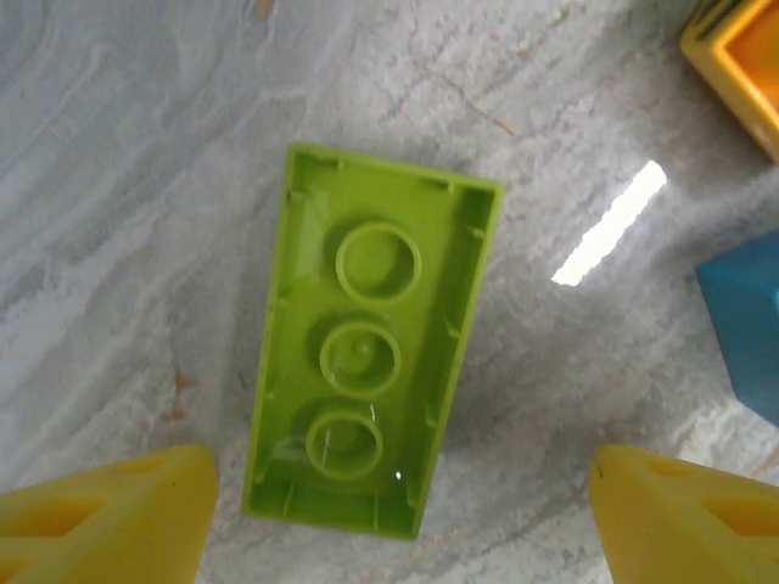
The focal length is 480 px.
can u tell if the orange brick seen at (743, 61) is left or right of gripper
Right.
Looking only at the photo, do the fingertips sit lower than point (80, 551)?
No.
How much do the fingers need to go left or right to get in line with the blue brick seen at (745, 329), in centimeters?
5.8 centimeters to the right.
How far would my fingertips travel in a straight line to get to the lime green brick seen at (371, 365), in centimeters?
2.6 centimeters.
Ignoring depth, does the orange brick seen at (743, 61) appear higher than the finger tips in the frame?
Yes.
